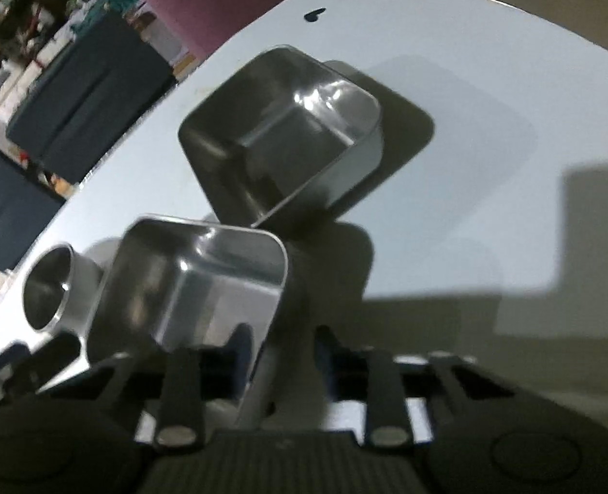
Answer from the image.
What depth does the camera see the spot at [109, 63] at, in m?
Depth: 0.629m.
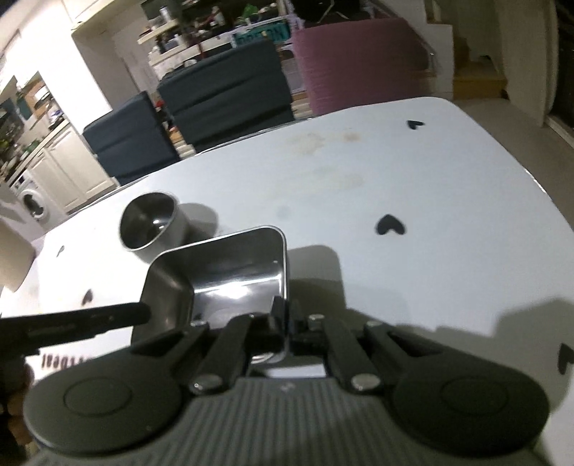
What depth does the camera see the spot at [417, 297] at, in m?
Depth: 0.225m.
